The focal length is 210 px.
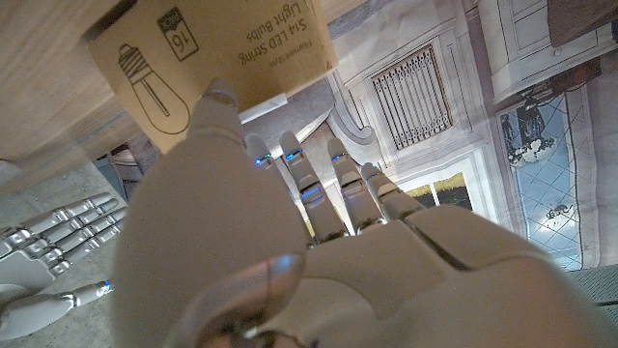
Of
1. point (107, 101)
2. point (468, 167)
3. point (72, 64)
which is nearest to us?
point (72, 64)

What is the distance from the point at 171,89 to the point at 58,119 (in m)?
0.231

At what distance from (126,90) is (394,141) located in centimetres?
55.5

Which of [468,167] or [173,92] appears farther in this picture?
[468,167]

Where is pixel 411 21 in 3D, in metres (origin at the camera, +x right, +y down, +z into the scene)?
(0.233, -0.319, 0.471)

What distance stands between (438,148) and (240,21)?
0.579 metres

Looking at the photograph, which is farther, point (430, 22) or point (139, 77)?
point (430, 22)

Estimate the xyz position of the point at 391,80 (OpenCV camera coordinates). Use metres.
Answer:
(0.208, -0.222, 0.520)

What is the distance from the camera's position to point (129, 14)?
0.138 metres

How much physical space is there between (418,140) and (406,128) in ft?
0.152

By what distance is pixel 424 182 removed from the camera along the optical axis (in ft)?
1.976

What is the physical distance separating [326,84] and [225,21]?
17.53 inches

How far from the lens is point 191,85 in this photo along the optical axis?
151mm

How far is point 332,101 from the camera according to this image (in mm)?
559

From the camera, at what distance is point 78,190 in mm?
719

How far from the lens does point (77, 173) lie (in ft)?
2.360

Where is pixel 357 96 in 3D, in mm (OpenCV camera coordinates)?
(132, -196, 545)

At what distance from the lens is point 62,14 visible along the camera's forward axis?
126mm

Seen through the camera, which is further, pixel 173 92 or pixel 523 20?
pixel 523 20

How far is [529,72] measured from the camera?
0.478 meters

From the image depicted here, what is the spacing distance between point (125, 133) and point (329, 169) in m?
0.548

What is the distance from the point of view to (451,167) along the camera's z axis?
577mm

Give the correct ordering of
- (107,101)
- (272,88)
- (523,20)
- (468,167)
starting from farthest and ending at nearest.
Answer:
(468,167) → (523,20) → (107,101) → (272,88)
